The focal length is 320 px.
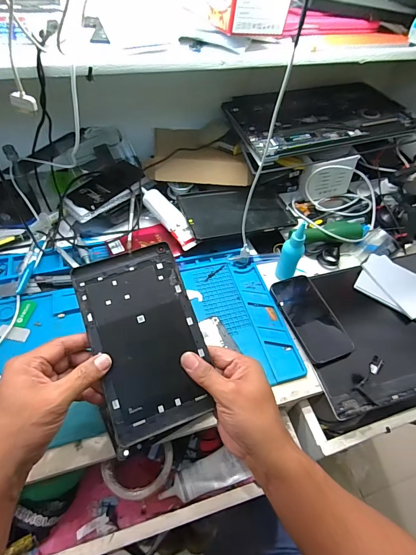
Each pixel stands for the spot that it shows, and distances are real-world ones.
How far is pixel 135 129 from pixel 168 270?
493 millimetres

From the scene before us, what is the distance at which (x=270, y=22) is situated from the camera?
17.76 inches

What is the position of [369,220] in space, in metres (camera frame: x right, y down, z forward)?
(0.327, -0.115, 0.652)

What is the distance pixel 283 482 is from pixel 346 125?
622 millimetres

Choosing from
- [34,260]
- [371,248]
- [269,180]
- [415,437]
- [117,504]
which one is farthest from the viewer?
[415,437]

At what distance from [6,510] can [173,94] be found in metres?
0.74

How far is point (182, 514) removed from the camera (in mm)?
382

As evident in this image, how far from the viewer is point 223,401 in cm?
32.9

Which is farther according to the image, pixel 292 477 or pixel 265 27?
pixel 265 27

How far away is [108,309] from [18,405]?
0.13m

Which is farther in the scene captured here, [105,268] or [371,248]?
[371,248]

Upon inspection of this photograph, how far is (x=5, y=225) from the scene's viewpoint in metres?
0.60

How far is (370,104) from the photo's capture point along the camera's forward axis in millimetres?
684

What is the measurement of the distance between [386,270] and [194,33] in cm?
49.4

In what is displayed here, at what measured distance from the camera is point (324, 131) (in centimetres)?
62.4

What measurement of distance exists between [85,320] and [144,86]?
561mm

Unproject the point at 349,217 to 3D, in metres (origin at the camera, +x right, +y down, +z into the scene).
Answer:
(0.294, -0.125, 0.669)

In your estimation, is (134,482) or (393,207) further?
(393,207)

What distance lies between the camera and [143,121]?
737 mm

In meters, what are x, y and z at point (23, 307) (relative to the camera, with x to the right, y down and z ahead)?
(-0.281, 0.045, 0.493)

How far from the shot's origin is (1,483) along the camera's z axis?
28.1cm

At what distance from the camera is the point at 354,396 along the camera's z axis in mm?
451

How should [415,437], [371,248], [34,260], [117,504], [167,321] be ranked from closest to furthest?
[167,321] < [117,504] < [34,260] < [371,248] < [415,437]
